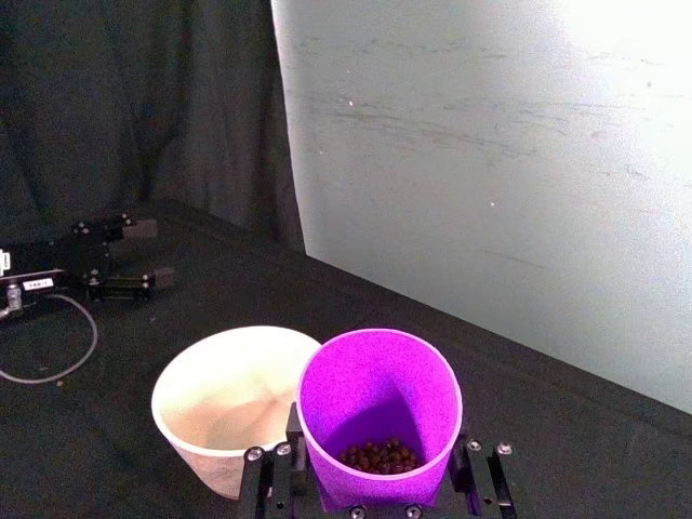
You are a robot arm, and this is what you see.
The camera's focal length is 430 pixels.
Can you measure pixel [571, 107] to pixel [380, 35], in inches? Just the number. 14.1
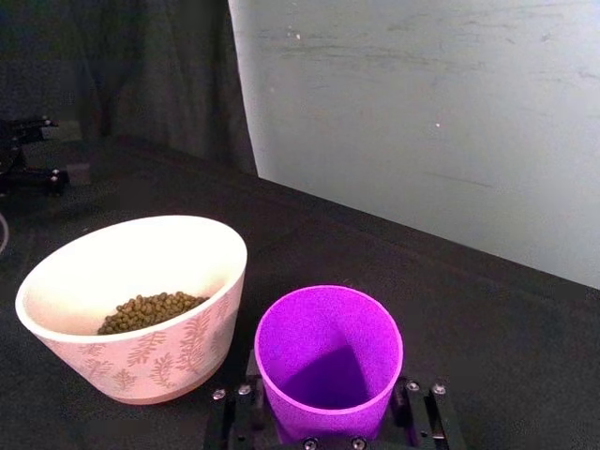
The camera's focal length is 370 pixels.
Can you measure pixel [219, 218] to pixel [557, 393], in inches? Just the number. 14.1
